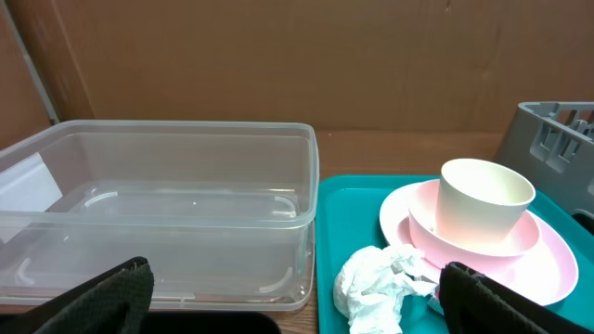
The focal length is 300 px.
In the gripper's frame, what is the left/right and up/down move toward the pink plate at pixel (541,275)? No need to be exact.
Right by 227 mm / down by 139 mm.
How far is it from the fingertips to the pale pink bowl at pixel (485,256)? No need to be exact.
222 mm.
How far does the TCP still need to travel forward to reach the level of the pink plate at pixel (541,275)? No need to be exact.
135 mm.
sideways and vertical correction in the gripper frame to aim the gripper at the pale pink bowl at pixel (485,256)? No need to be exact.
Right by 156 mm / down by 103 mm.
